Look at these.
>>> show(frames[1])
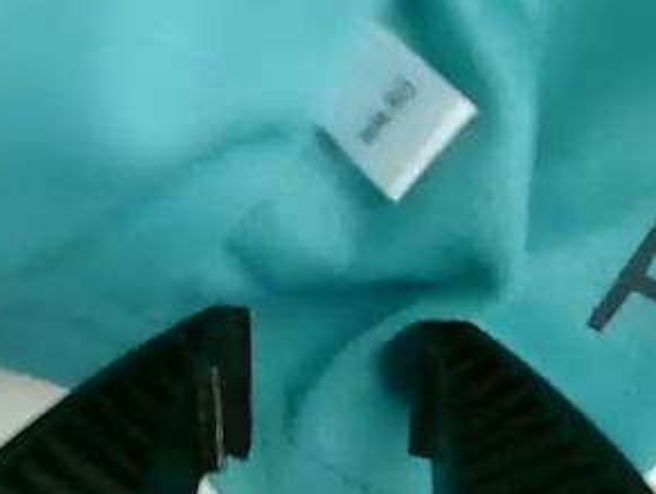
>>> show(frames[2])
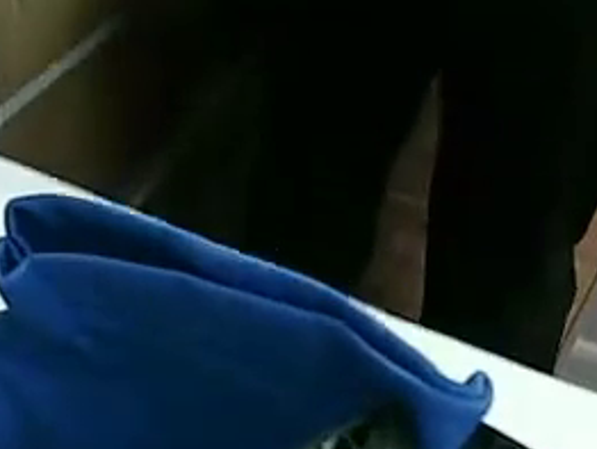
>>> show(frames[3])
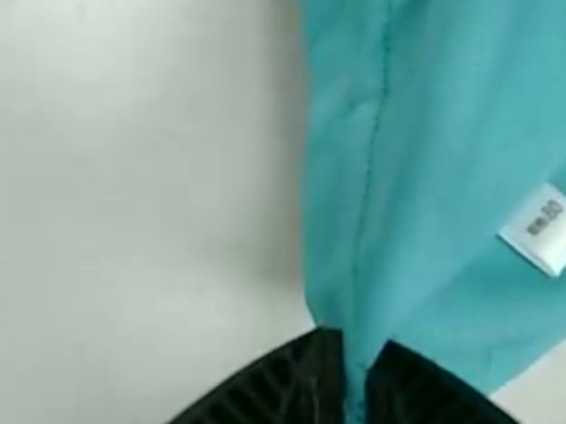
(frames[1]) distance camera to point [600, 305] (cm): 13.6
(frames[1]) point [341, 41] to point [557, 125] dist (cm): 2.9
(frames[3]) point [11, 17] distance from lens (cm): 20.2
